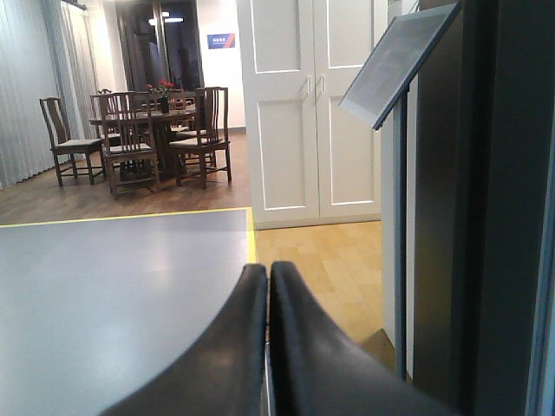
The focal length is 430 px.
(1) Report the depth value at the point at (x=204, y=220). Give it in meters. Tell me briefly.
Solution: Maybe 3.24 meters.
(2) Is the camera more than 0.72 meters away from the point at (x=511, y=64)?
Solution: No
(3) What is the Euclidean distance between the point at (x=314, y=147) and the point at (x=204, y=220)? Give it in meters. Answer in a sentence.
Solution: My estimate is 1.08 meters.
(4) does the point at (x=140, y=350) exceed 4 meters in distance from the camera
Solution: No
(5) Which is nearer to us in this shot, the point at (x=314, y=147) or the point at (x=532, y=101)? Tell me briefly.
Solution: Should be the point at (x=532, y=101).
